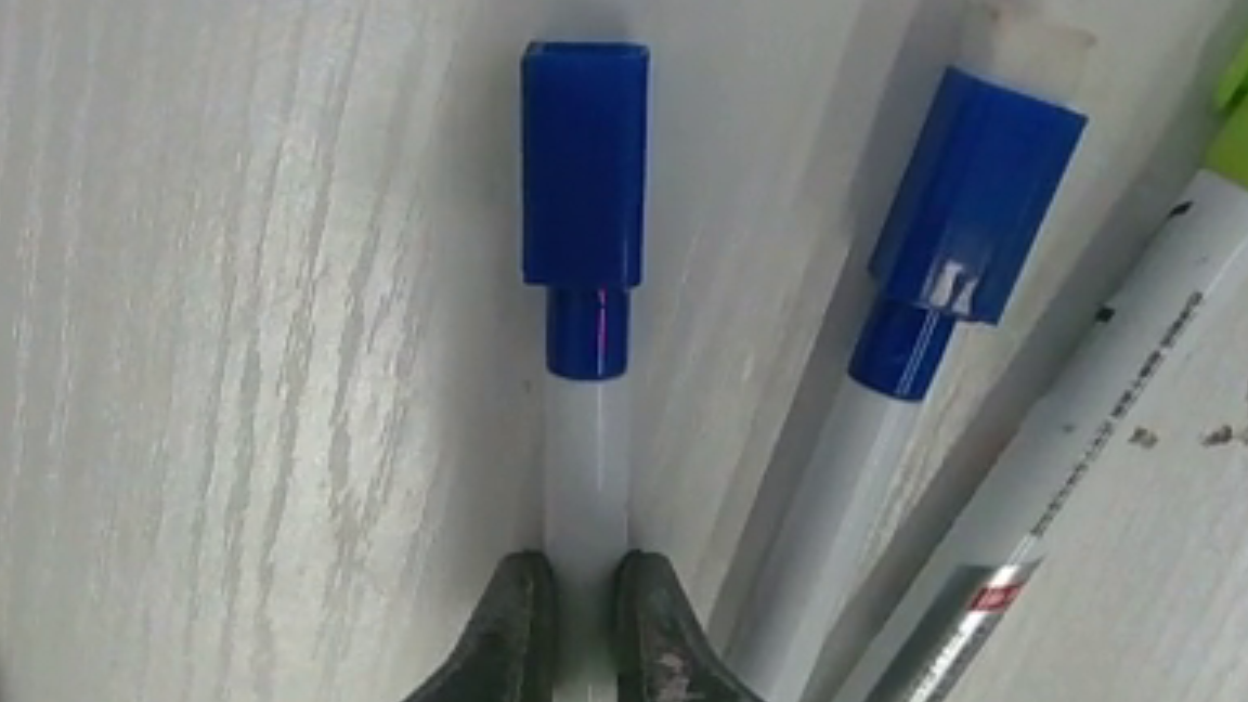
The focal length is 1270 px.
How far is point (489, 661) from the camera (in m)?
0.105
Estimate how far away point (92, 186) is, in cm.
13.3
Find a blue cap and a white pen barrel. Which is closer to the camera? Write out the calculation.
Blue cap: at (583, 89), depth ≈ 12.1 cm
White pen barrel: at (817, 550), depth ≈ 14.5 cm
Comparison: 12.1 < 14.5
Answer: blue cap
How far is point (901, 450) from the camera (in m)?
0.140
